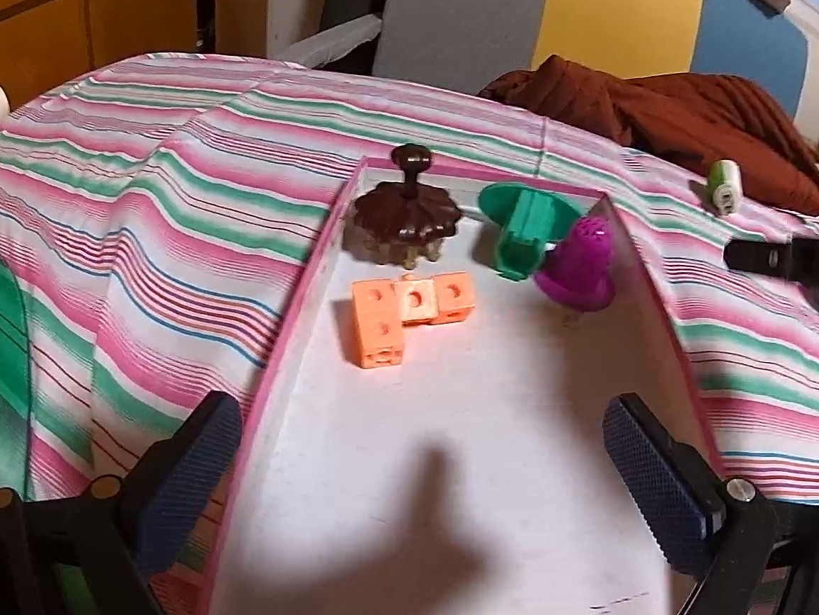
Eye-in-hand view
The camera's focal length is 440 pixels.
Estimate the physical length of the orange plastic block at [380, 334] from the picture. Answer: I'd say 1.7 inches.
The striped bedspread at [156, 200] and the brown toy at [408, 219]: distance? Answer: Close to 7.3 inches.
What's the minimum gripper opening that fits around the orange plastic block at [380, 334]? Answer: 0.8 inches wide.
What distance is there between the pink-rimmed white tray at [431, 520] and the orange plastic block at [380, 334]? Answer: Straight line: 3.4 inches.
